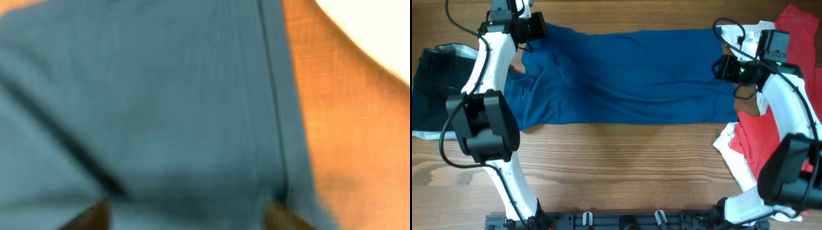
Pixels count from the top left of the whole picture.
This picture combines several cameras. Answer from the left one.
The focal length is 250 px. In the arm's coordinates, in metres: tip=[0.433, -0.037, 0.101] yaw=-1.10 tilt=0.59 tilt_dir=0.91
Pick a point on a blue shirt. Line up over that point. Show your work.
Blue shirt: at (139, 96)
Spot straight below the gripper: (230, 175)
Offset right in the picture: about -0.081 m
Offset up in the picture: about 0.067 m
Picture right, in the arm's axes = (cos(yaw), sin(yaw)) = (cos(-1.10), sin(-1.10)) = (0.454, -0.891)
Picture up, in the arm's axes = (-sin(yaw), cos(yaw)) = (0.891, 0.454)
Move = offset right * picture right + offset up * picture up = -0.081 * (0.454, -0.891) + 0.067 * (0.891, 0.454) = (0.023, 0.103) m
Goal = tip + move = (0.433, -0.037) + (0.023, 0.103) = (0.456, 0.066) m
Distance to move = sqrt(0.023^2 + 0.103^2) = 0.106 m
Lined up before moving (within 0.02 m)? 0.106 >= 0.02, so no
